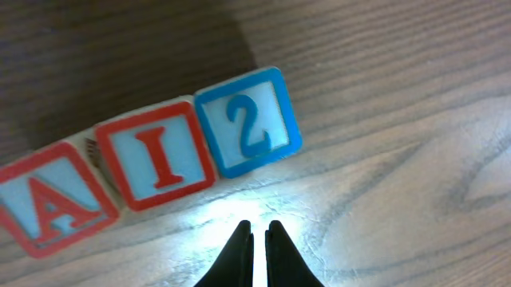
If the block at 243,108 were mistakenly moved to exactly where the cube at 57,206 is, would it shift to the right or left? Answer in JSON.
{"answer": "left"}

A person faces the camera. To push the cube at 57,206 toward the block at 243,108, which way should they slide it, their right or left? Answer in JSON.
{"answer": "left"}

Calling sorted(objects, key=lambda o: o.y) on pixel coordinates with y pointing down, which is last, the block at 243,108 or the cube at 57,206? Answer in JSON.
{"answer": "the cube"}

